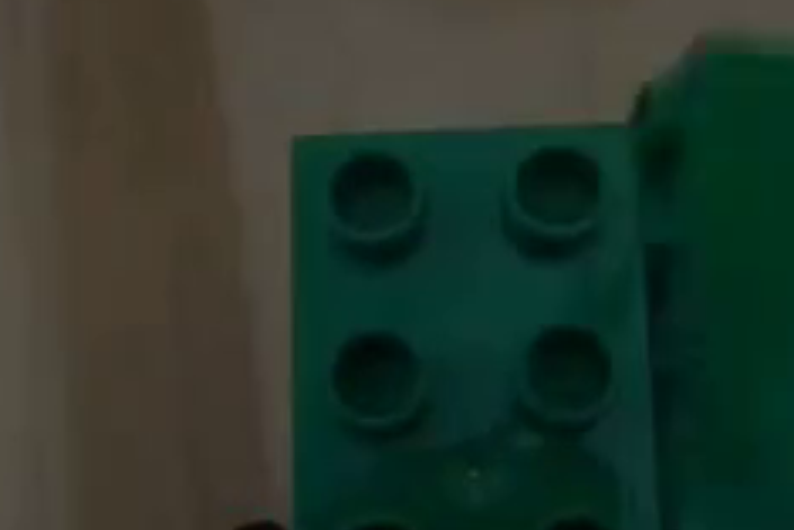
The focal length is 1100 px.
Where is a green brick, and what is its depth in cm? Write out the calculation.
Position in the image: (474, 487)
Edge pixels: (294, 496), (652, 488)
Size in the image = √((652 − 294)² + (496 − 488)²) = 358 px
Real size ≈ 3.1 cm
Depth = focal length × real size ÷ size in the image = 1100 × 3.1 ÷ 358 = 9.5 cm
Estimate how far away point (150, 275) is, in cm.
15.8
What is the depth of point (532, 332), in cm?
9.5
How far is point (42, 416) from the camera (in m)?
0.154
